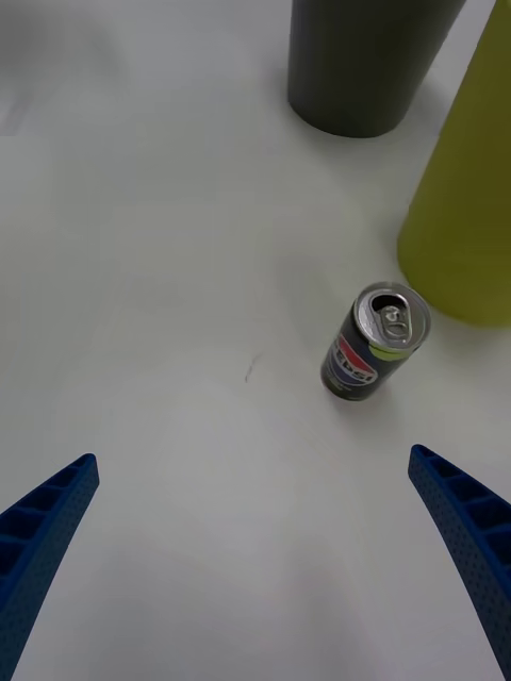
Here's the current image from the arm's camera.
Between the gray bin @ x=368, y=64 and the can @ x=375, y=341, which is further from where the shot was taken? gray bin
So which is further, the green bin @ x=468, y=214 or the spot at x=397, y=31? spot at x=397, y=31
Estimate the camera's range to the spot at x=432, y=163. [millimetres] 342
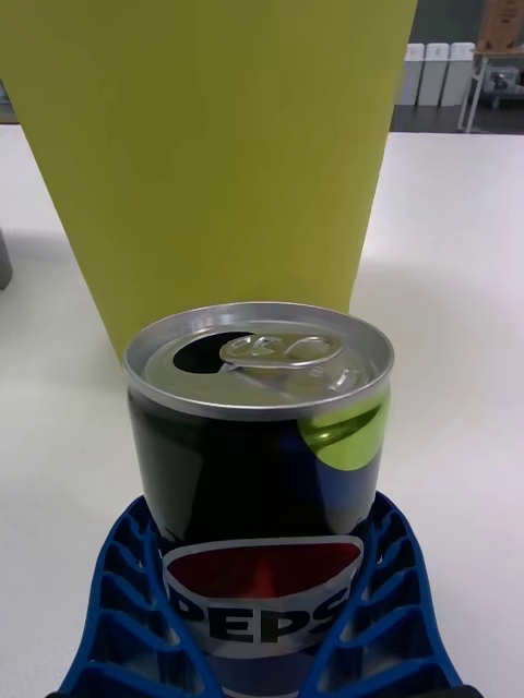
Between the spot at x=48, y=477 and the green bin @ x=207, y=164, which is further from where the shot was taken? spot at x=48, y=477
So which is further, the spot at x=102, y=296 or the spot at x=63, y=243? spot at x=63, y=243
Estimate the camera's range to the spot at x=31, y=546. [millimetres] 172
